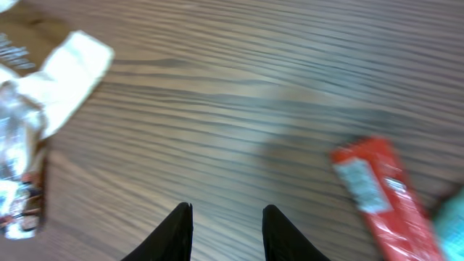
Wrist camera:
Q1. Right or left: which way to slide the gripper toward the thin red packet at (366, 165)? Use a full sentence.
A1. Aligning the TCP with the thin red packet at (366, 165) requires a shift to the right.

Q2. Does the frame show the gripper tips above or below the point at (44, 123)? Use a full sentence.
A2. The gripper tips appear below the point at (44, 123) in the frame.

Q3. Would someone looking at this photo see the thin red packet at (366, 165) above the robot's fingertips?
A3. Yes.

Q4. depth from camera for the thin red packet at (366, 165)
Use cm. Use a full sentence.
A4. The thin red packet at (366, 165) sits 14.9 cm from the camera.

